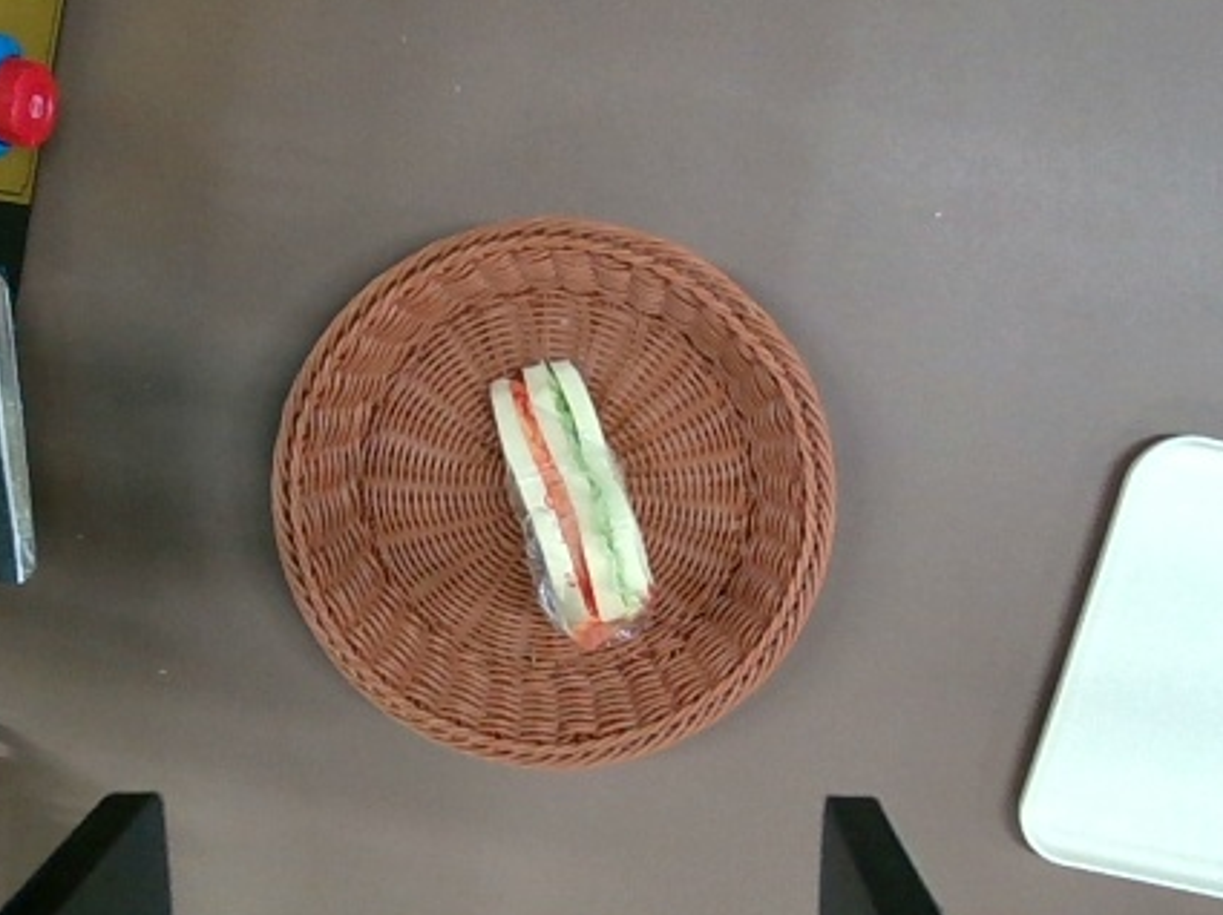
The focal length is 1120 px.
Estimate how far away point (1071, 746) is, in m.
0.65
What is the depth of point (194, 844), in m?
0.68
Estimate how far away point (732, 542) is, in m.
0.62
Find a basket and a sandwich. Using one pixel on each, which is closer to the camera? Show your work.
Basket: pixel (401, 553), depth ≈ 63.3 cm
Sandwich: pixel (588, 553), depth ≈ 52.4 cm
Compare the depths: 52.4 < 63.3
Closer to the camera: sandwich
